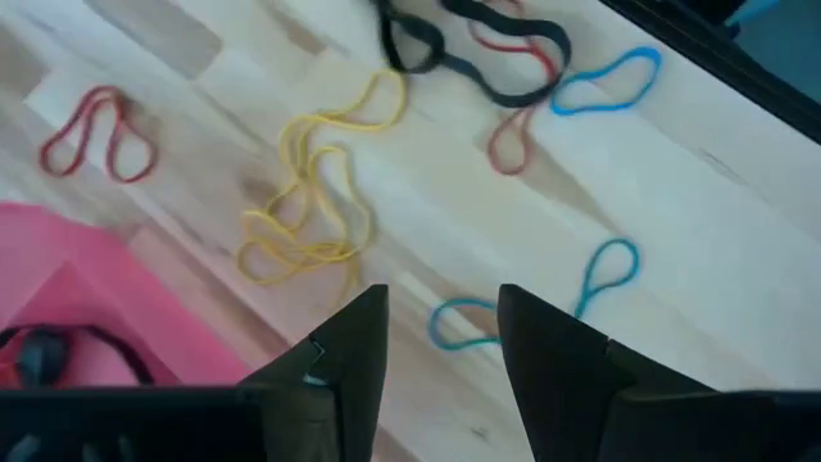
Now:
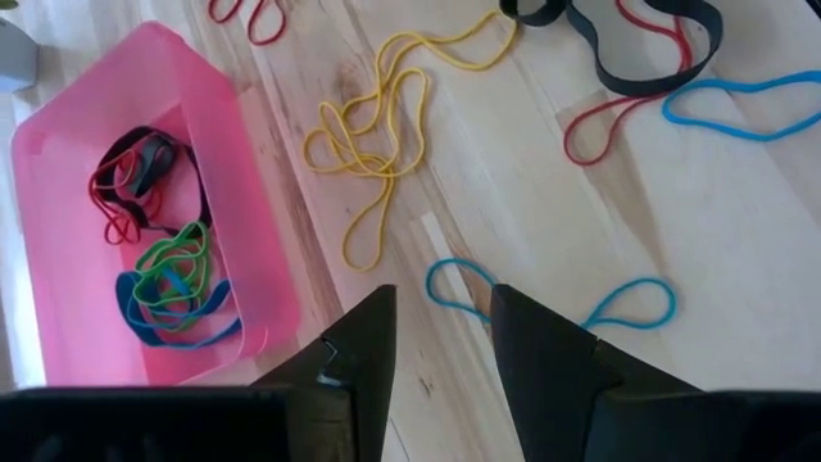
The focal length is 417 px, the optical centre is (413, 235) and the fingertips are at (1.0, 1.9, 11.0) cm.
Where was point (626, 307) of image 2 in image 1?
[605, 271]
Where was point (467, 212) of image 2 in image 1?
[440, 255]
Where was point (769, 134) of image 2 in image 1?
[629, 100]
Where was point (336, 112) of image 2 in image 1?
[265, 216]
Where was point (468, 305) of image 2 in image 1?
[478, 337]
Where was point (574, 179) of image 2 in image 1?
[512, 188]
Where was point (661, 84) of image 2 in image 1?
[542, 90]
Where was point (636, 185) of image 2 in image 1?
[563, 173]
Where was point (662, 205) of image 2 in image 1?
[589, 181]
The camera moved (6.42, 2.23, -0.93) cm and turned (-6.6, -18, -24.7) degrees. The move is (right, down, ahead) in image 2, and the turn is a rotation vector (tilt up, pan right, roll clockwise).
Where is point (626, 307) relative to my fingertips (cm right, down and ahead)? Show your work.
Match in image 1: (605, 271)
Lens distortion: small
Corrected for the turn = (605, 271) rotated by (6.6, 18, 24.7) degrees = (756, 351)
Disparity in x = 756 - 626 = 130 px
Pixels from centre = 756 - 413 = 343 px
Depth = (focal length · move right - pixels from centre · move ahead) / disparity = (417 · 6.42 - 343 · (-0.93)) / 130 = (2677.14 - (-318.99)) / 130 = 2996.13 / 130 = 23.0 cm
Right of the camera = (x - centre x) · depth / focal length = (626 - 413) · 23.0 / 417 = 11.7 cm
Down from the camera = (y - centre y) · depth / focal length = (307 - 235) · 23.0 / 417 = 4.0 cm
Offset = (right, down, depth) - fingertips = (11.7, 4.0, 23.0) - (1.0, 1.9, 11.0) = (10.7, 2.1, 12.0) cm
Would closing now pinch that exact spot? no
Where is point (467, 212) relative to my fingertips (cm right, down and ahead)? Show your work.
Match in image 1: (440, 255)
Lens distortion: small
Corrected for the turn = (440, 255) rotated by (6.6, 18, 24.7) degrees = (573, 247)
Disparity in x = 573 - 467 = 106 px
Pixels from centre = 573 - 413 = 160 px
Depth = (focal length · move right - pixels from centre · move ahead) / disparity = (417 · 6.42 - 160 · (-0.93)) / 106 = (2677.14 - (-148.8)) / 106 = 2825.94 / 106 = 26.7 cm
Right of the camera = (x - centre x) · depth / focal length = (467 - 413) · 26.7 / 417 = 3.5 cm
Down from the camera = (y - centre y) · depth / focal length = (212 - 235) · 26.7 / 417 = -1.5 cm
Offset = (right, down, depth) - fingertips = (3.5, -1.5, 26.7) - (1.0, 1.9, 11.0) = (2.5, -3.4, 15.7) cm
Would closing now pinch that exact spot? no
